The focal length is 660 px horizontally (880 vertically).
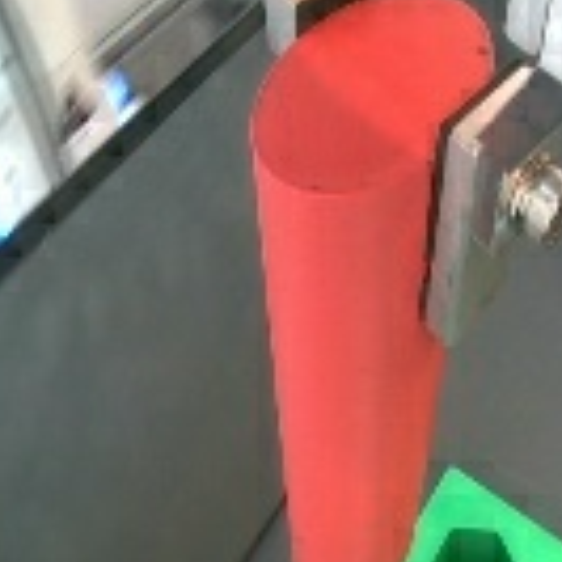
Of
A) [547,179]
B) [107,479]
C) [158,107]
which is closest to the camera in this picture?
[547,179]

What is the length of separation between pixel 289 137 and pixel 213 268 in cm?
36.6

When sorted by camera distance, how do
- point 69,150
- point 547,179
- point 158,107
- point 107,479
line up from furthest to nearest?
1. point 69,150
2. point 158,107
3. point 107,479
4. point 547,179

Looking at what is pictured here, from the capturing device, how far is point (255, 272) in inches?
19.60

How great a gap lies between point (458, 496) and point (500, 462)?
0.265 feet

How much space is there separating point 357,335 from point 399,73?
3.8cm

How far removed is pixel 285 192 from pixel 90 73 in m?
0.571

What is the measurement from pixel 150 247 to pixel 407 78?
0.356 m

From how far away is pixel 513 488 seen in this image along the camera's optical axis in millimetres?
454

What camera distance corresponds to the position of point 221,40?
21.89 inches

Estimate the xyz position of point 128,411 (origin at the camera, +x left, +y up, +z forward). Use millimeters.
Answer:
(98, -64, 436)

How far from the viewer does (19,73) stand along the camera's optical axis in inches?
22.46

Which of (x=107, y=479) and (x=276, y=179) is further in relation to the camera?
(x=107, y=479)

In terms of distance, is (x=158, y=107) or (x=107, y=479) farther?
(x=158, y=107)

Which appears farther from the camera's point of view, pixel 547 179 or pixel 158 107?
pixel 158 107

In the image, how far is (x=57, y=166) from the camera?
0.599 metres

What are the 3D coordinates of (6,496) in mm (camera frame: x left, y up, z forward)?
(159, -95, 394)

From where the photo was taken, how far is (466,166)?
0.346 feet

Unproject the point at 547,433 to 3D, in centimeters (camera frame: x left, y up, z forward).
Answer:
(-19.9, -8.5, 47.4)

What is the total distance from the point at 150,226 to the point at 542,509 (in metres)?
0.310

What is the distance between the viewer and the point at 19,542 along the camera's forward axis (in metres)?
0.393

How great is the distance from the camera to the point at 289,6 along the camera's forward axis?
5.29 inches

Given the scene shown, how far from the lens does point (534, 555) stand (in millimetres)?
371
